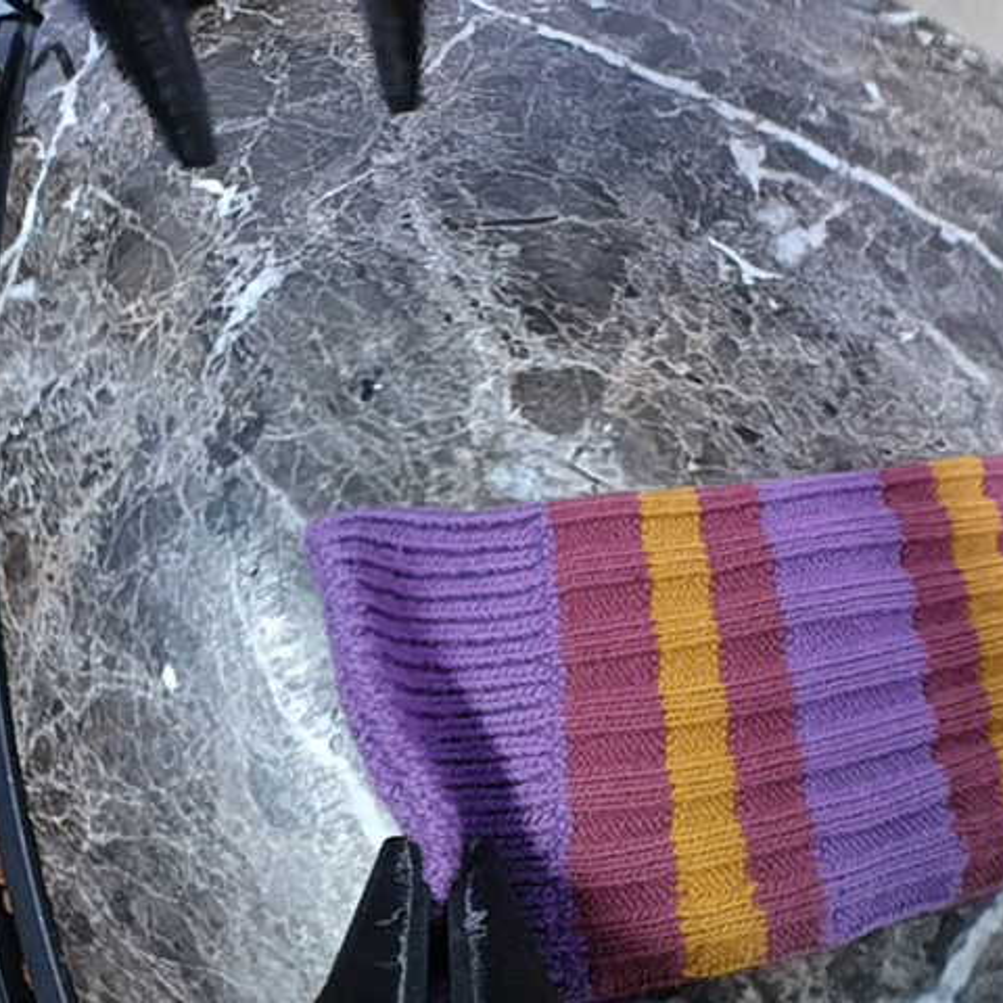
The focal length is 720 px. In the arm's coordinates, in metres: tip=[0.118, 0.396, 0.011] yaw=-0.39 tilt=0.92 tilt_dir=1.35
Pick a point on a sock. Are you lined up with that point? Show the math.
Sock: at (747, 726)
Spot straight below the gripper: (440, 866)
Offset right in the picture: about 0.045 m
Offset up in the picture: about 0.017 m
Picture right, in the arm's axes = (cos(yaw), sin(yaw)) = (cos(-0.39), sin(-0.39)) = (0.925, -0.380)
Picture up, in the arm's axes = (-sin(yaw), cos(yaw)) = (0.380, 0.925)
Move = offset right * picture right + offset up * picture up = 0.045 * (0.925, -0.380) + 0.017 * (0.380, 0.925) = (0.048, -0.001) m
Target = tip + move = (0.118, 0.396) + (0.048, -0.001) = (0.166, 0.395) m
Length of the move = sqrt(0.048^2 + (-0.001)^2) = 0.048 m
Lined up (within 0.02 m)? 0.048 >= 0.02, so no
